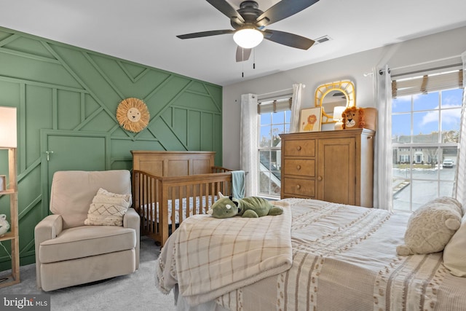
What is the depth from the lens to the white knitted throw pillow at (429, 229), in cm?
111.6
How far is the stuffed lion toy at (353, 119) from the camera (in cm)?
302.5
